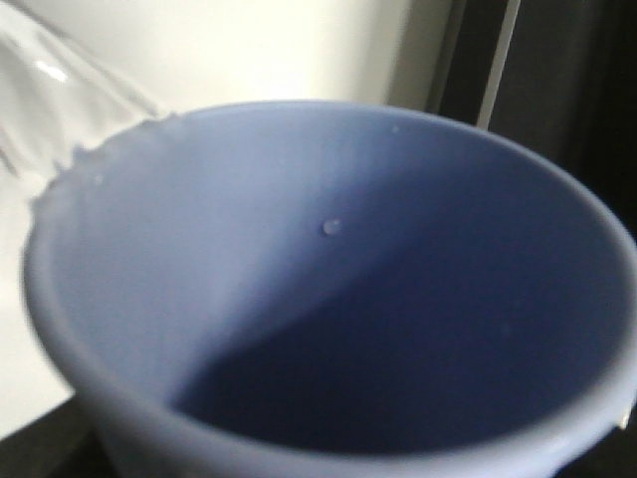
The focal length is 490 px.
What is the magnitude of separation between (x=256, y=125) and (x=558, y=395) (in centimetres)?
7.1

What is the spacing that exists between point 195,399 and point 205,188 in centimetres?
4.0

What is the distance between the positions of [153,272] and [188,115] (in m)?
0.031

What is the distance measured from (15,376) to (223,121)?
1.062 feet

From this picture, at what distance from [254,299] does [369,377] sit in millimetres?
30

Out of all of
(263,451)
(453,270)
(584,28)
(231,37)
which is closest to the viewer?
(263,451)

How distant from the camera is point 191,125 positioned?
9.5 centimetres

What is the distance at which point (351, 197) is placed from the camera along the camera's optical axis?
108 millimetres

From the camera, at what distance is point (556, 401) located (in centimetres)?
6.4

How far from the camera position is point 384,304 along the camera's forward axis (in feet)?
0.352

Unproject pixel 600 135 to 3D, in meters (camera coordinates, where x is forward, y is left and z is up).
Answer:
(0.303, -0.175, 0.056)

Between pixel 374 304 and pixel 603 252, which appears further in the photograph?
pixel 374 304

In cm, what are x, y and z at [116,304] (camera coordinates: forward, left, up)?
(7.9, 3.2, -1.2)

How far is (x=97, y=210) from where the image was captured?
78mm

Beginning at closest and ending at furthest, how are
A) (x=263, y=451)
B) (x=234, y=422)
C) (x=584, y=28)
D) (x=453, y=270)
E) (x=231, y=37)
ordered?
1. (x=263, y=451)
2. (x=234, y=422)
3. (x=453, y=270)
4. (x=584, y=28)
5. (x=231, y=37)

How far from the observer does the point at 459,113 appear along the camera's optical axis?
259mm

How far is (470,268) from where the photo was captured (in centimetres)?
9.1

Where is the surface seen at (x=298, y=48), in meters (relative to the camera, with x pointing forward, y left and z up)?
(0.321, 0.011, 0.117)

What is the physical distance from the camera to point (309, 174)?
10.7 centimetres

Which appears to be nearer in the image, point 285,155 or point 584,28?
point 285,155

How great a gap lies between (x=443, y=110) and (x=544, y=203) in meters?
0.196

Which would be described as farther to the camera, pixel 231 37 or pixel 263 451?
pixel 231 37

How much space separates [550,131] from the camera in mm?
292
